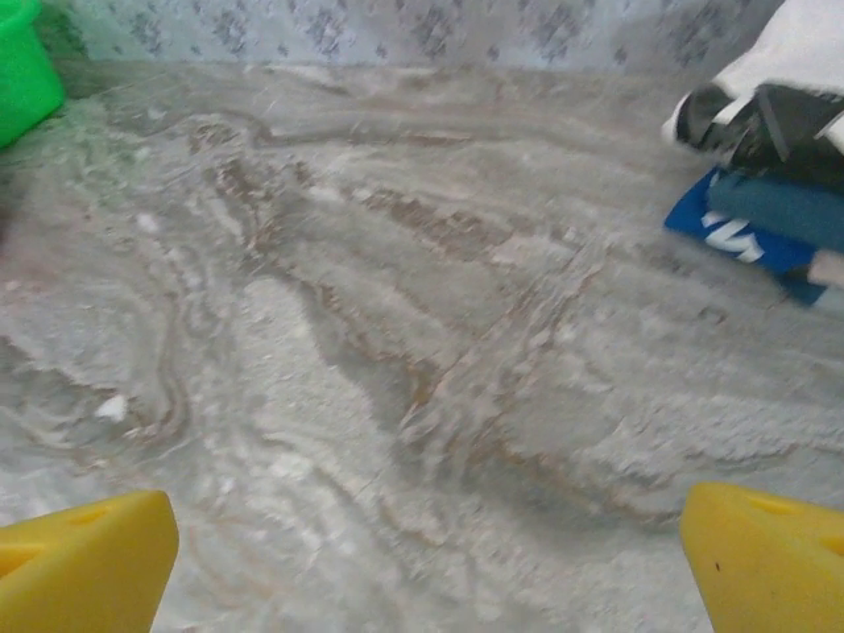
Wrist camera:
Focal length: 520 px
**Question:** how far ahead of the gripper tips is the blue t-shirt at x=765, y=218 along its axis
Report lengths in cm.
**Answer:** The blue t-shirt at x=765, y=218 is 19.9 cm ahead.

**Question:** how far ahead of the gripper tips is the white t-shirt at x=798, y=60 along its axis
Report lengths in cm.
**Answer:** The white t-shirt at x=798, y=60 is 23.2 cm ahead.

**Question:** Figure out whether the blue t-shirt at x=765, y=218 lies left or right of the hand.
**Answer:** The blue t-shirt at x=765, y=218? right.

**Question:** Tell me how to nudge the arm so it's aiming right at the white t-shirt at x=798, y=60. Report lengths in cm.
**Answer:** It needs 19.8 cm to the right and 8.0 cm up.

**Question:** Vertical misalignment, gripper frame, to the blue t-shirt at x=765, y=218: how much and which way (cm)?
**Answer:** Offset is 0.4 cm up.

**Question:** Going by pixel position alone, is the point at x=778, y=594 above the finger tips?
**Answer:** No.

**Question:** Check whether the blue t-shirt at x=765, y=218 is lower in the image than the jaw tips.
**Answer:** No.

